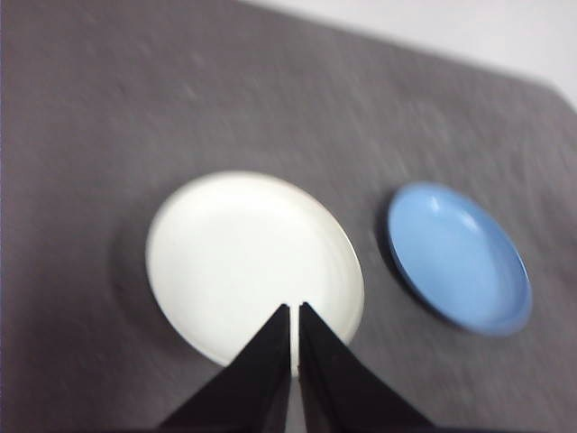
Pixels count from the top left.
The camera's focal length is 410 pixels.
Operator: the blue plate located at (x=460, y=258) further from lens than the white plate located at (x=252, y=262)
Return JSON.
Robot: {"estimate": true}
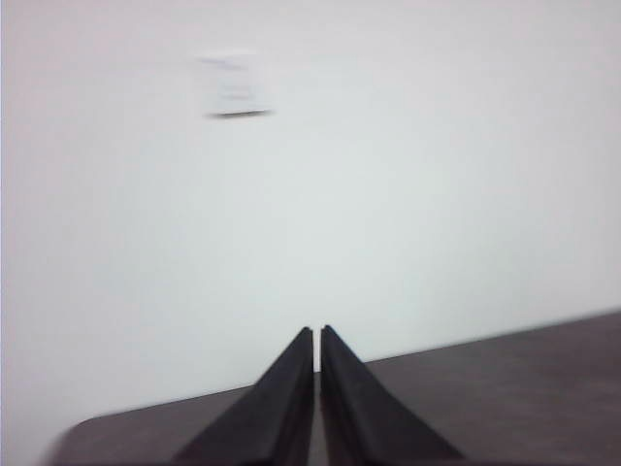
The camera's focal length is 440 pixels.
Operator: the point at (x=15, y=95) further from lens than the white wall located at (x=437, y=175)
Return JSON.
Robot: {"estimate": false}
